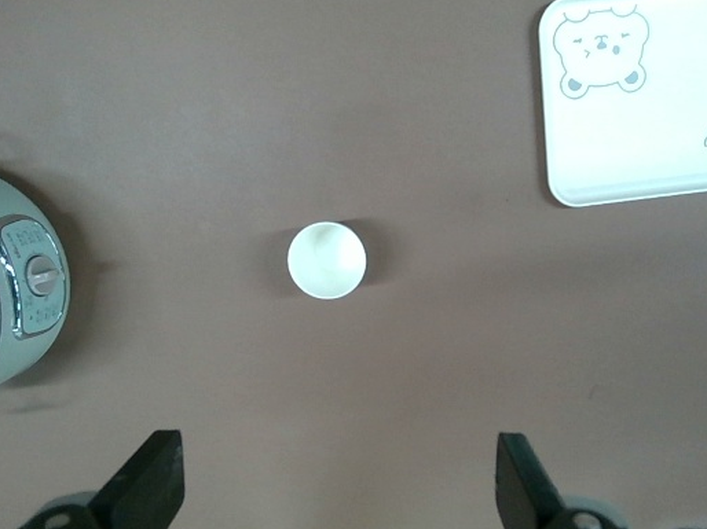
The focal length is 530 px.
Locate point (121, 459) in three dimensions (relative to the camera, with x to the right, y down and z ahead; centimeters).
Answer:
(-28.5, 24.0, 66.5)

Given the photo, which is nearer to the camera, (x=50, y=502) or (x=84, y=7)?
(x=84, y=7)

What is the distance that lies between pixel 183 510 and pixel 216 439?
0.109 meters

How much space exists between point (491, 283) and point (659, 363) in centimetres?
22.9

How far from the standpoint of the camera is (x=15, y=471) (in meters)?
0.671

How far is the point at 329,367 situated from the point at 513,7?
0.449m

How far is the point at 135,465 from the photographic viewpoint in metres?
0.132

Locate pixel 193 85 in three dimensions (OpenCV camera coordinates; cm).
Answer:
(-17.2, -19.3, 57.8)

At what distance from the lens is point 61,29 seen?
571 millimetres

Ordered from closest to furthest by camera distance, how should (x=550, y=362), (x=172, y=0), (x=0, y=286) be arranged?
1. (x=0, y=286)
2. (x=172, y=0)
3. (x=550, y=362)

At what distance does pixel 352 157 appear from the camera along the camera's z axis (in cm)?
58.8

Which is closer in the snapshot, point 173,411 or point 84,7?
point 84,7

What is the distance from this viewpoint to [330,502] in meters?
0.669

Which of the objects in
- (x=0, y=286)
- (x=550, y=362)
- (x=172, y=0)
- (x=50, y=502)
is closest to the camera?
(x=0, y=286)

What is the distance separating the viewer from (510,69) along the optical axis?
565 mm

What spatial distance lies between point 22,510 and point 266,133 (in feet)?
1.842

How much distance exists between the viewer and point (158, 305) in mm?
626

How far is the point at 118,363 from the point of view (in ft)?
2.103

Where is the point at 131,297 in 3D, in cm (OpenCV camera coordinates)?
(-25.6, 3.8, 62.5)

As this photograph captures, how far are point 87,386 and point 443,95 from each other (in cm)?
53.6

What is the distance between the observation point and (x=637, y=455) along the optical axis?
0.646m

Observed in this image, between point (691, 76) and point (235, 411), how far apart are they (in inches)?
25.26

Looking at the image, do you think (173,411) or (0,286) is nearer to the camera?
(0,286)
